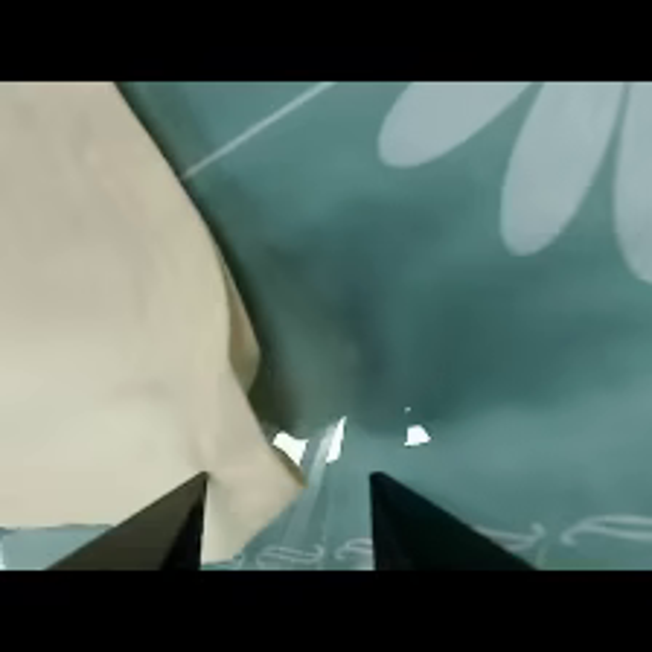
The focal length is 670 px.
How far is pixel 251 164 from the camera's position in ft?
0.515

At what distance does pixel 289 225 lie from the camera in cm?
16.3

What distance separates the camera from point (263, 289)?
0.179 m

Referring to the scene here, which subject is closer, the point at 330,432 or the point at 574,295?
the point at 574,295

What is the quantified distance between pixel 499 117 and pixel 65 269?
0.131m

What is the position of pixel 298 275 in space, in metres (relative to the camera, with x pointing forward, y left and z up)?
(0.171, -0.004, 0.022)

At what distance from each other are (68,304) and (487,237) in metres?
0.130

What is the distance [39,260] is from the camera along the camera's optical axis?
0.669 ft

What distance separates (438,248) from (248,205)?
0.047m

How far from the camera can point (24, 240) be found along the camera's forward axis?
20.1cm

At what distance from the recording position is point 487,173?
135 mm

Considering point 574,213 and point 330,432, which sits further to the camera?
point 330,432

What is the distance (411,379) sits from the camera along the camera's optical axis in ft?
0.578

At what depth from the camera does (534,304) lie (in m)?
0.149

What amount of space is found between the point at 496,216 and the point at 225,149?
0.210 feet

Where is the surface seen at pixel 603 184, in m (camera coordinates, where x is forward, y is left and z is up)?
(0.128, -0.061, 0.034)

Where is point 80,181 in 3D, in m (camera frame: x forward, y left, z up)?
(0.179, 0.054, 0.048)

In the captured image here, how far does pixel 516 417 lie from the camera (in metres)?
0.169

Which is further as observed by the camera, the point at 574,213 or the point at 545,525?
the point at 545,525

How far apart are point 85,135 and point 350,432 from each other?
0.109 m
